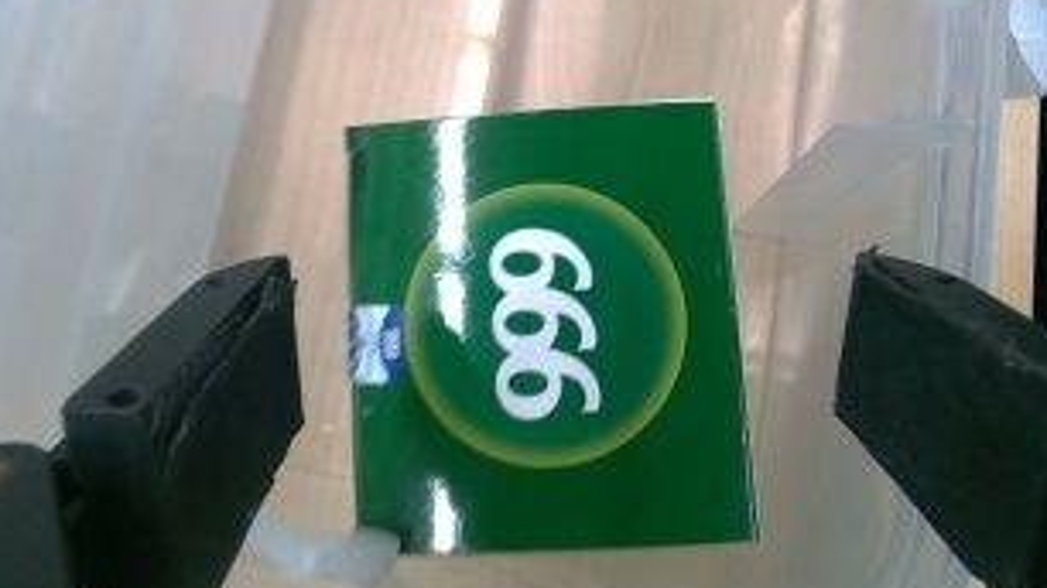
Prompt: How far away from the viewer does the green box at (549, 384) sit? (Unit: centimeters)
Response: About 13.8 cm.

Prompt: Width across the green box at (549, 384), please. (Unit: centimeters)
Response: It's about 7.2 cm across.

